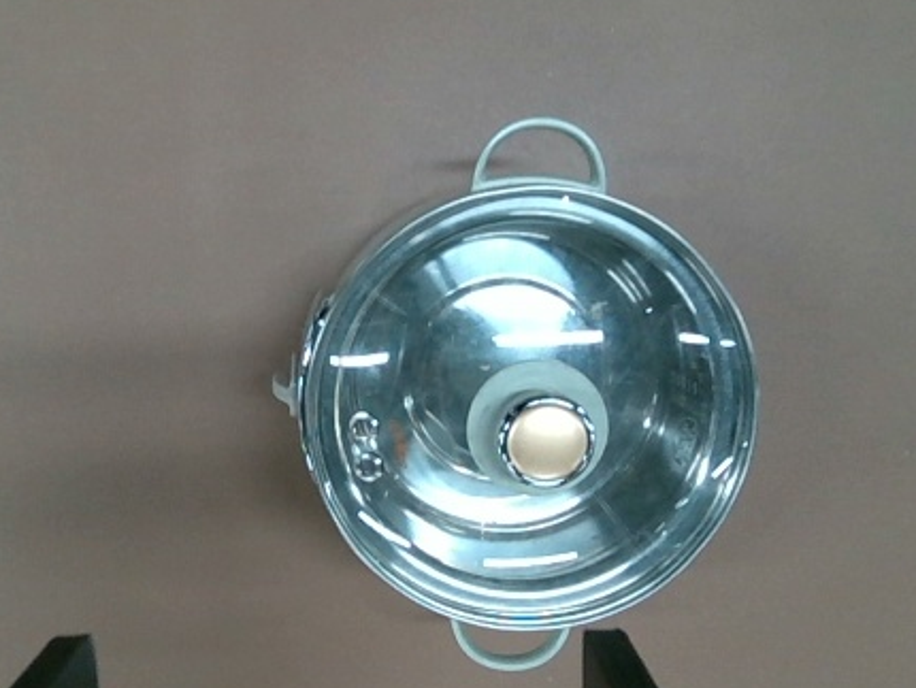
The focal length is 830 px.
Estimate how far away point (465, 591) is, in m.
0.457
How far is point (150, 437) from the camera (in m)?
0.578
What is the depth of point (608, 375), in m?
0.538
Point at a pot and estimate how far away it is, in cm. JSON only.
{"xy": [520, 395], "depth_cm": 39.5}
